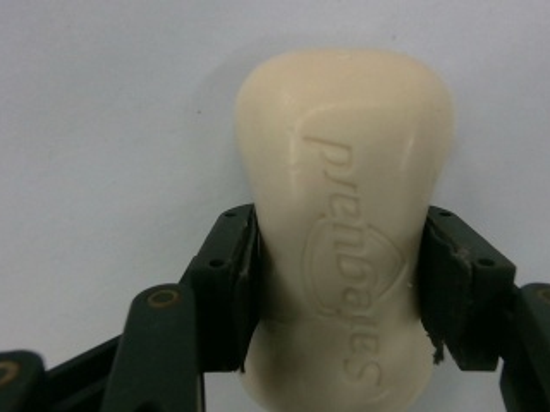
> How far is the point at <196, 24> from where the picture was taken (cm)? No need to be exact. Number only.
11
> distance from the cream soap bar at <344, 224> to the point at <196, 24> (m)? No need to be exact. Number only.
0.07
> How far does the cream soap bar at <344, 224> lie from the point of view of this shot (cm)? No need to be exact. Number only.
8
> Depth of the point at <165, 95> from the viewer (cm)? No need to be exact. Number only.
11
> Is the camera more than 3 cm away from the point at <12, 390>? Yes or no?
Yes.
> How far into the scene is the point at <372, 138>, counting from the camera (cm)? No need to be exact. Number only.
8
